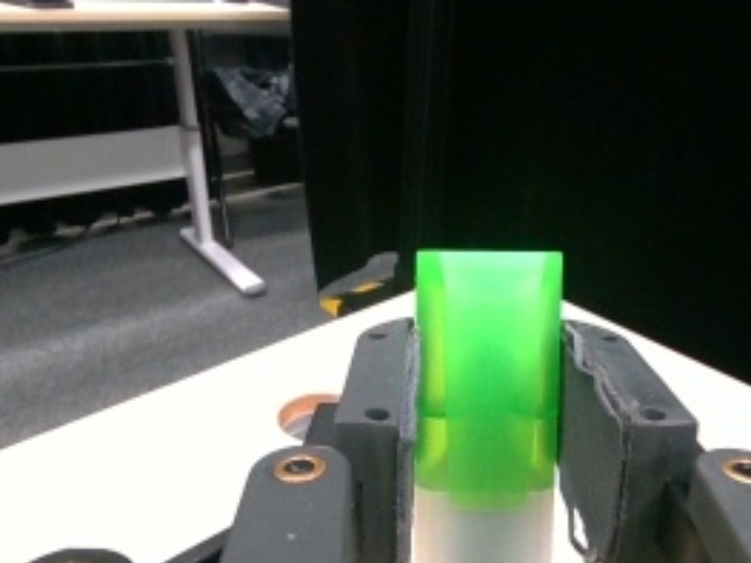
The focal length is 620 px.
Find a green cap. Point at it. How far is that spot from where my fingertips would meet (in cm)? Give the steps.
Where the fingertips would meet: at (487, 384), depth: about 11.4 cm
Green cap: at (486, 292), depth: about 9.4 cm
Forward = object depth - fingertip depth = 9.4 - 11.4 = -2.0 cm
Right of the fingertips: about -0.2 cm
Down from the fingertips: about -1.5 cm
Total distance = sqrt(forward^2 + right^2 + down^2) = sqrt((-2.0)^2 + (-0.2)^2 + (-1.5)^2) = 2.5 cm
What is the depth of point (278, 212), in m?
2.267
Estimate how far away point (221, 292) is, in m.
1.728
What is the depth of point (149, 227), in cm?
207.1
